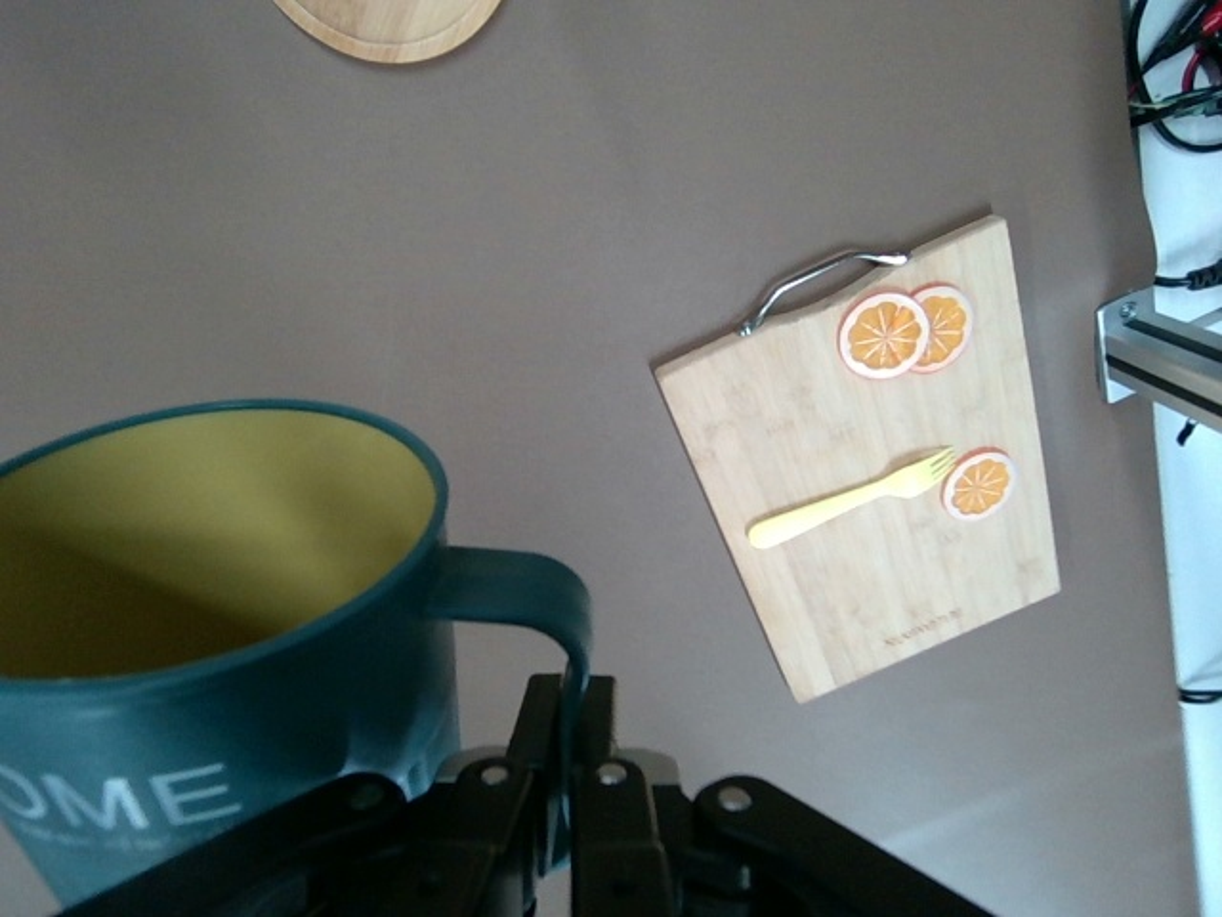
Question: How wide does the cutting board at (778, 425) measure? Answer in centimetres. A rough figure will do.
Answer: 24 centimetres

Question: Is it the cup at (235, 587) or the cutting board at (778, 425) that's farther from the camera?
Answer: The cutting board

Question: what's the real distance the cup at (235, 587) to the cutting board at (778, 425)
Answer in centimetres. A rough figure will do.
Answer: 39 centimetres

